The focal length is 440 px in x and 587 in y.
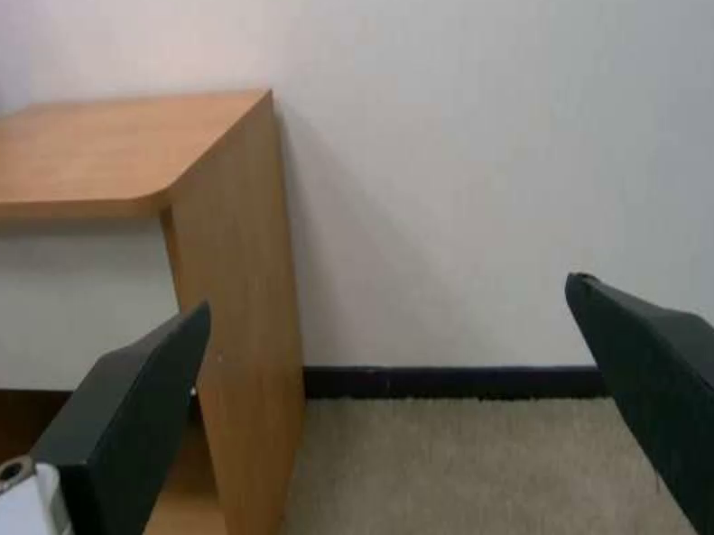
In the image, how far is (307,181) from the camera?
687 mm

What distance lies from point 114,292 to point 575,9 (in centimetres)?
60.1

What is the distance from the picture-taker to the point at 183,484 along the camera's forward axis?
0.626 metres

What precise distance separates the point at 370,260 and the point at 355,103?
19.6cm

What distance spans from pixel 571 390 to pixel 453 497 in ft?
0.906

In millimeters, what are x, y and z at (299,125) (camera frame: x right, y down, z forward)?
(-87, -160, 656)

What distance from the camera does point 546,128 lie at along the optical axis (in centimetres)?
62.4

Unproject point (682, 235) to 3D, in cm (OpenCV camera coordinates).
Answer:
(49.8, -3.6, 66.0)

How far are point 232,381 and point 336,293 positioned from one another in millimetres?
305

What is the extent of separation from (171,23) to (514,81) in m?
0.492

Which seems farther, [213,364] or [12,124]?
[12,124]

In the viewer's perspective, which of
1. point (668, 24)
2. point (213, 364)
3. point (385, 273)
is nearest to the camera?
point (213, 364)

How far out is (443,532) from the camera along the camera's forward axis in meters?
0.635

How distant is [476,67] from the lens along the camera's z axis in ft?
1.978

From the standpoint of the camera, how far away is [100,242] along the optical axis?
1.226 feet

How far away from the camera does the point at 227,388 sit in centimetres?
46.4

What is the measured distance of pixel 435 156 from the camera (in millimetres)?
654

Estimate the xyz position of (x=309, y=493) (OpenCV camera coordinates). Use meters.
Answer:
(-0.075, 0.268, 0.693)

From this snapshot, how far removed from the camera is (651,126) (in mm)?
608

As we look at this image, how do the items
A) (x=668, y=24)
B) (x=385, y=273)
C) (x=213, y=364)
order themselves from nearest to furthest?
(x=213, y=364) → (x=668, y=24) → (x=385, y=273)

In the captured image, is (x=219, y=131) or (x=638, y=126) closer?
(x=219, y=131)

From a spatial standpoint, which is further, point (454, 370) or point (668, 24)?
point (454, 370)

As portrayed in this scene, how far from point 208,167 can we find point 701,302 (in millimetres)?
760
